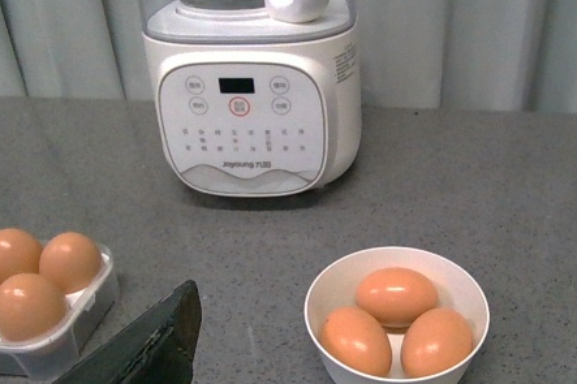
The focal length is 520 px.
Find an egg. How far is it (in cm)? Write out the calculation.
Pixel: (352, 335)
Opposite edges: (325, 323), (391, 356)
Apparent span = √((391 - 325)² + (356 - 323)²) = 74 px
Actual span ≈ 4.7 cm
Distance = focal length · actual span / apparent span = 520 · 4.7 / 74 = 33.0 cm
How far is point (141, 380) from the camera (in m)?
0.078
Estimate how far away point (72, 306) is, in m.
0.358
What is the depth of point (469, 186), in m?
0.553
